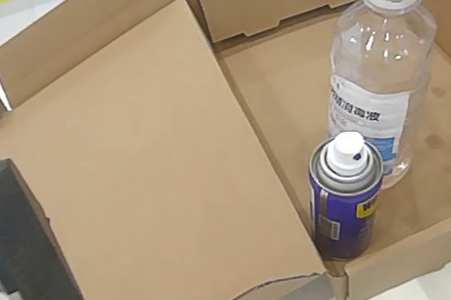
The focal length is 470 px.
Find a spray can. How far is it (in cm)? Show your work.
Position in the image: (345, 169)
Edge pixels: (311, 195), (377, 195)
Apparent size = 377 - 311 = 66 px
Physical size ~ 3.9 cm
Depth = focal length * physical size / apparent size = 470 * 3.9 / 66 = 27.8 cm
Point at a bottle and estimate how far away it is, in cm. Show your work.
Position in the image: (384, 37)
Edge pixels: (332, 58), (429, 71)
Apparent size = sqrt((429 - 332)**2 + (71 - 58)**2) = 98 px
Physical size ~ 5.8 cm
Depth = focal length * physical size / apparent size = 470 * 5.8 / 98 = 27.8 cm
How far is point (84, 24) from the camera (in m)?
0.437
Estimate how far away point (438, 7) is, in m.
0.431
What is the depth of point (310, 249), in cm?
27.9
